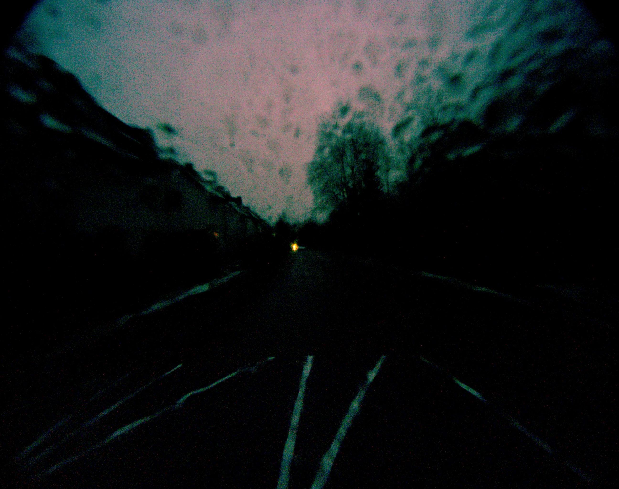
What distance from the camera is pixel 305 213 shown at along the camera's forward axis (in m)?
36.8

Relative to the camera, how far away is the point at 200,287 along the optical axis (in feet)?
26.0

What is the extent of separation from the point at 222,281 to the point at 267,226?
91.0 feet

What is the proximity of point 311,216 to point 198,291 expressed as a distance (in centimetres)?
3061

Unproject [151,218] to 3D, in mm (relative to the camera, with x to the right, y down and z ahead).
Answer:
(-10143, -1832, 13827)

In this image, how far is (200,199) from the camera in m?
15.0

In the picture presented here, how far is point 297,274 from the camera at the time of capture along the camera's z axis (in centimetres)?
1231

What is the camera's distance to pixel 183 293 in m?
7.00

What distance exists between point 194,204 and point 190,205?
0.26 metres

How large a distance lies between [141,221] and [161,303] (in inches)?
199

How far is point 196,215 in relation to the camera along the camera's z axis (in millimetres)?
15064

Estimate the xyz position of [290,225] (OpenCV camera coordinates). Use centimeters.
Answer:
(-481, -521, 5155)

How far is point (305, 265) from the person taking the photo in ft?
56.1

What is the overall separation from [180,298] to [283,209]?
46251 mm

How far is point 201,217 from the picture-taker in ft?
49.4

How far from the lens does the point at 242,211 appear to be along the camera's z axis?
2358 cm

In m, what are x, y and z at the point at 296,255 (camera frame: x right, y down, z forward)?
(-2.12, 1.31, 33.51)
